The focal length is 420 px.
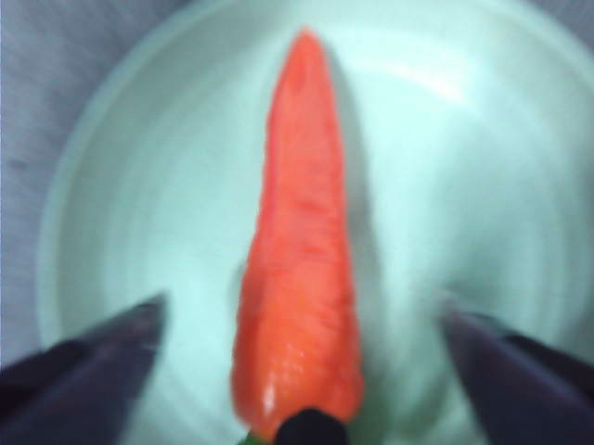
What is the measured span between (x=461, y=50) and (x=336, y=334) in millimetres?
107

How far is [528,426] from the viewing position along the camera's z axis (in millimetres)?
92

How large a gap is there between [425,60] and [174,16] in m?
0.114

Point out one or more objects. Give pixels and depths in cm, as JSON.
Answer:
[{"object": "green plate", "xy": [464, 185], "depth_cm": 15.1}, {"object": "carrot", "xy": [297, 269], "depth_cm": 12.5}]

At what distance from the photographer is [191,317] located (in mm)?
166

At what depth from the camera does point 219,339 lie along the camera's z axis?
0.535ft

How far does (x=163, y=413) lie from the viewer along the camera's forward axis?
163 millimetres

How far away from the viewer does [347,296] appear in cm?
12.7

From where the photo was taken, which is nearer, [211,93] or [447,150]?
[447,150]

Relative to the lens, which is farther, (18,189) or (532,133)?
(18,189)

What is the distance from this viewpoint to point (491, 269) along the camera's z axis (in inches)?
5.80

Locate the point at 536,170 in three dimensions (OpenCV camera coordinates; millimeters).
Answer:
(81, -18, 146)

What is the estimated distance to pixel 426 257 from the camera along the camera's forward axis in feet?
0.493

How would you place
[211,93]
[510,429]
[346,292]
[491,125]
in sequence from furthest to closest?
1. [211,93]
2. [491,125]
3. [346,292]
4. [510,429]

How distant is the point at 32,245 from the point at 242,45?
4.98 inches

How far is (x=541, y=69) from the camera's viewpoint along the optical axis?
13.4 cm

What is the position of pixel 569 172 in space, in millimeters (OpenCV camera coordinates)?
(90, -17, 143)

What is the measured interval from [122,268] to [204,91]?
82 mm
